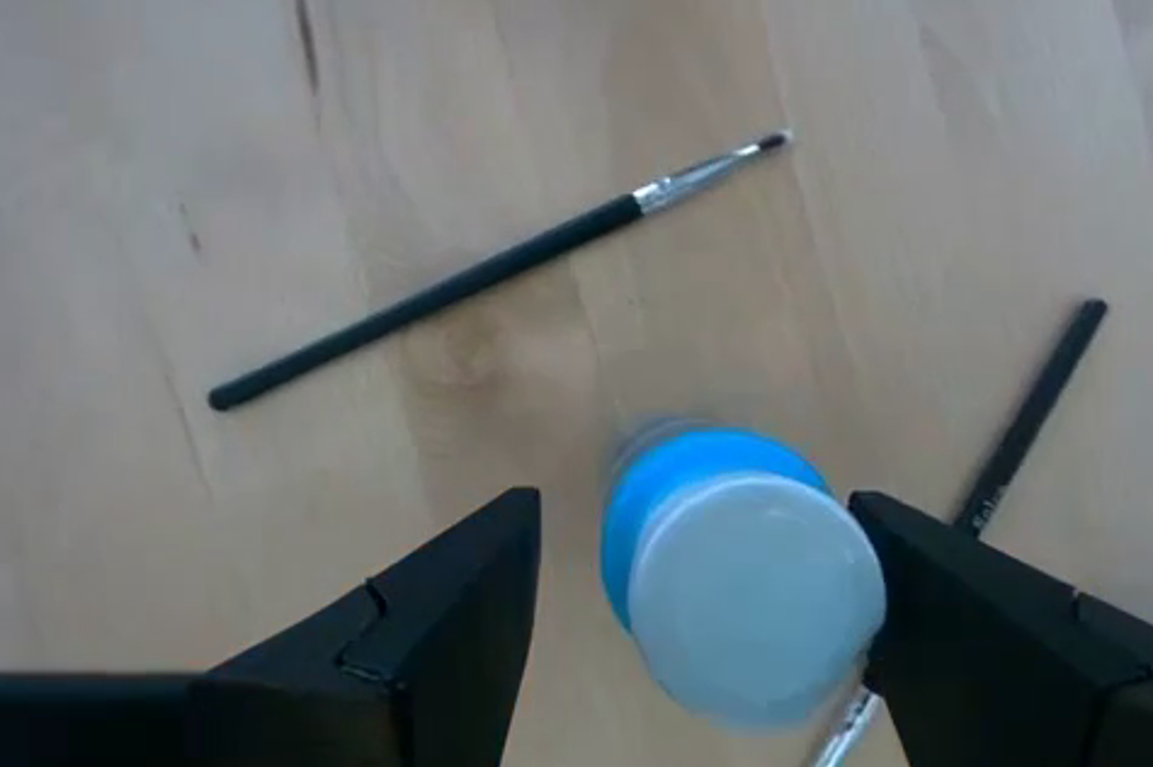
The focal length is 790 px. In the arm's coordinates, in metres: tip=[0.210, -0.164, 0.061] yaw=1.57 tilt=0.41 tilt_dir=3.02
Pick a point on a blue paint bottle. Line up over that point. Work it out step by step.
Blue paint bottle: at (739, 578)
Going straight down, the gripper lands at: (691, 523)
Offset right in the picture ≈ 0.001 m
Offset up in the picture ≈ -0.003 m
Picture right, in the arm's axes = (cos(yaw), sin(yaw)) = (cos(1.57), sin(1.57)) = (0.001, 1.000)
Picture up, in the arm's axes = (-sin(yaw), cos(yaw)) = (-1.000, 0.001)
Move = offset right * picture right + offset up * picture up = 0.001 * (0.001, 1.000) + (-0.003) * (-1.000, 0.001) = (0.003, 0.001) m
Goal = tip + move = (0.210, -0.164) + (0.003, 0.001) = (0.213, -0.163) m
Length of the move = sqrt(0.003^2 + 0.001^2) = 0.003 m
Lined up before moving (within 0.02 m)? 0.003 < 0.02, so yes
